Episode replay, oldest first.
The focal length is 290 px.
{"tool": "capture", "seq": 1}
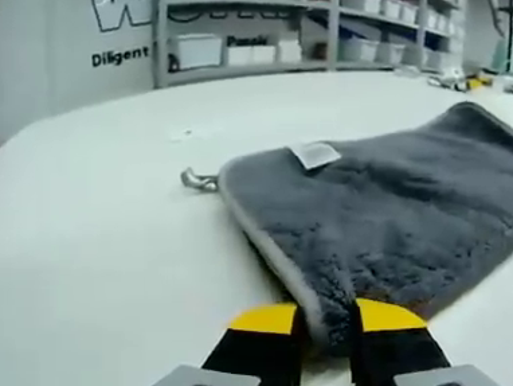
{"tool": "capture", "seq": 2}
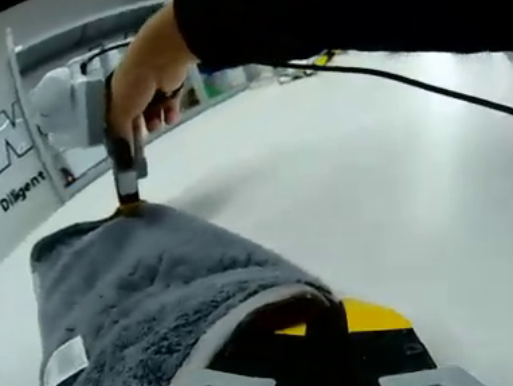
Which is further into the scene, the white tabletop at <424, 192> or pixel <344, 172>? pixel <344, 172>
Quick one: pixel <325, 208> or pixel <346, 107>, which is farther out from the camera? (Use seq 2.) pixel <346, 107>
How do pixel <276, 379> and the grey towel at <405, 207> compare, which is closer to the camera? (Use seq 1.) pixel <276, 379>
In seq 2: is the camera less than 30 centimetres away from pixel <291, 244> yep
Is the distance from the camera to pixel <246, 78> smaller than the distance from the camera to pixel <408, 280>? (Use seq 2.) nope
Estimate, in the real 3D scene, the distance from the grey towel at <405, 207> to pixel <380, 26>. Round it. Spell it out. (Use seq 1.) four hundred ten centimetres
